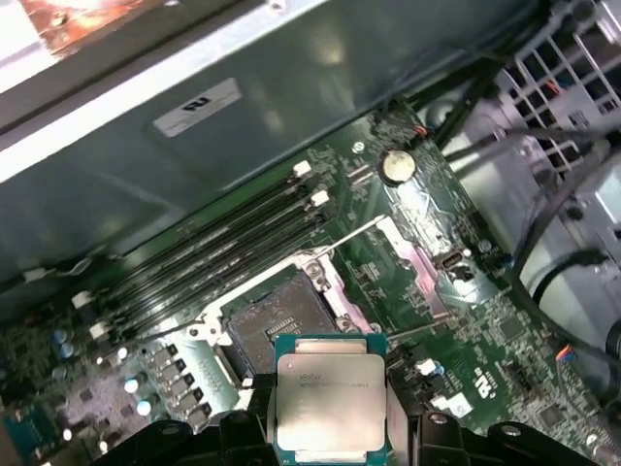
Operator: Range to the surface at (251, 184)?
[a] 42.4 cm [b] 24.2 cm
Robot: b
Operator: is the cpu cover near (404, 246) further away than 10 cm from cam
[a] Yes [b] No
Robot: a
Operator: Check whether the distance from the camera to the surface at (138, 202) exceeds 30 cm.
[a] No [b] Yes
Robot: a
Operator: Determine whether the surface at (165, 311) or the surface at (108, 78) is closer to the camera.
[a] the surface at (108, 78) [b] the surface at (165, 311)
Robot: a
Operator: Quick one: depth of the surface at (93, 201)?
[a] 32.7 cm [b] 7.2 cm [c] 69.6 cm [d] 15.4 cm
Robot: d
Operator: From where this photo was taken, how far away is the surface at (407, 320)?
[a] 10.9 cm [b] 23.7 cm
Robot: b
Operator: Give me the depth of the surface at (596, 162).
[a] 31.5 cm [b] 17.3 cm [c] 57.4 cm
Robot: b
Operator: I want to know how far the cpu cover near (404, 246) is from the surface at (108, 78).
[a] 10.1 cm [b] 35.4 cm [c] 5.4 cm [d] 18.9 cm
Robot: d
